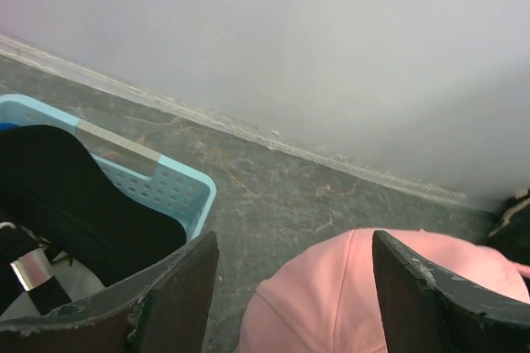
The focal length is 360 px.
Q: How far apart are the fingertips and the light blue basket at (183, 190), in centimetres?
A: 26.0 centimetres
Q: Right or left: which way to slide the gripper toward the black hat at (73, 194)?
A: Left
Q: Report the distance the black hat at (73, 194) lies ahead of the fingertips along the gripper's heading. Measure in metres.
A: 0.123 metres
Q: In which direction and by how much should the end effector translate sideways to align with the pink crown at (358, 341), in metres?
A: 0.032 metres to the right
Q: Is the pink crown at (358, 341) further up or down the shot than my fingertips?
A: Down
